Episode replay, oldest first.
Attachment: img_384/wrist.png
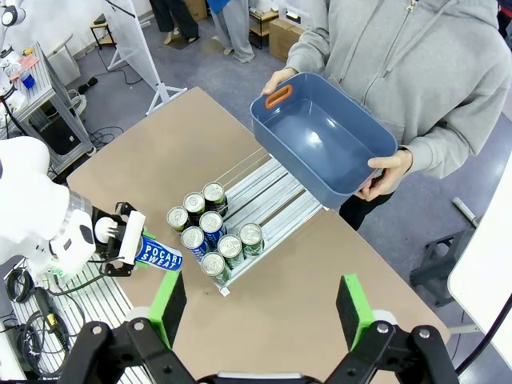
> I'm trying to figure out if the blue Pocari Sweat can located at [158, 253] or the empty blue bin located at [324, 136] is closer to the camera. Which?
The blue Pocari Sweat can
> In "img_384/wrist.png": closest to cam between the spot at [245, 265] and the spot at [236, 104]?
The spot at [245, 265]
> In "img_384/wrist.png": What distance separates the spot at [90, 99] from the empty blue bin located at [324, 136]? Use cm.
244.4 centimetres
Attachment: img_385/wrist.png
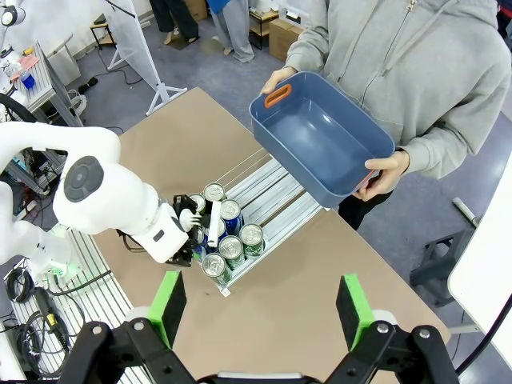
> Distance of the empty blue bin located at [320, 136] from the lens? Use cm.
66.4 centimetres
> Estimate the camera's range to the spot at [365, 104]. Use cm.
62.3 centimetres
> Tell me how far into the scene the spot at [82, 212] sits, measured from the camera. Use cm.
33.4 centimetres
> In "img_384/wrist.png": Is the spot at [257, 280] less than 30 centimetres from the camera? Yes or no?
No
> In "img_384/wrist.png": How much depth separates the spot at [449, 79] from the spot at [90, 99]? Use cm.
180.8 centimetres
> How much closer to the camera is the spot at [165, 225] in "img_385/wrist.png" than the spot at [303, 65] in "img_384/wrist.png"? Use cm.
23.9 centimetres
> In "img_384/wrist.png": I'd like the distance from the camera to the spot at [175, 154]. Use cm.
88.6 centimetres
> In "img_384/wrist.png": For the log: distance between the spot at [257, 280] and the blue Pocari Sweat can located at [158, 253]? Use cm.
28.2 centimetres
